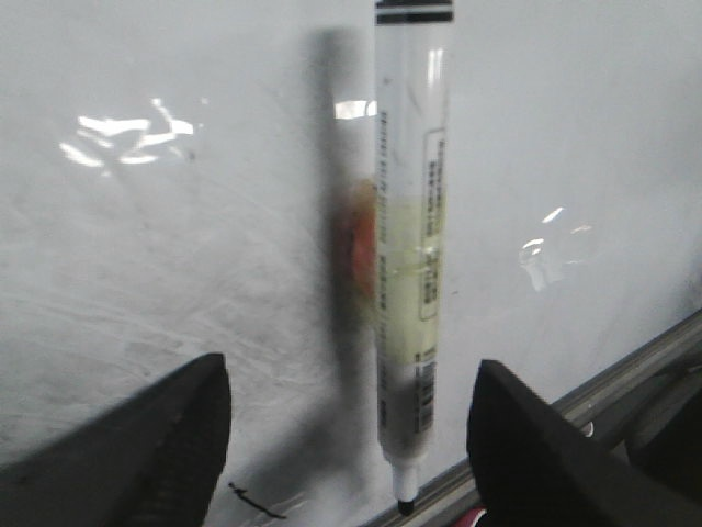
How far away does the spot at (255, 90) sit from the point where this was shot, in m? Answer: 0.116m.
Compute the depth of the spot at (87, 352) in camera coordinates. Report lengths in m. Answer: 0.109m.
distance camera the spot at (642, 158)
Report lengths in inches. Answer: 8.9in.
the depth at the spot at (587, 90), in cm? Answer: 19.0cm.
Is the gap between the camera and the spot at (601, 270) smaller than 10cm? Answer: No.
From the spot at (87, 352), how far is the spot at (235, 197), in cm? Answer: 4.3cm.
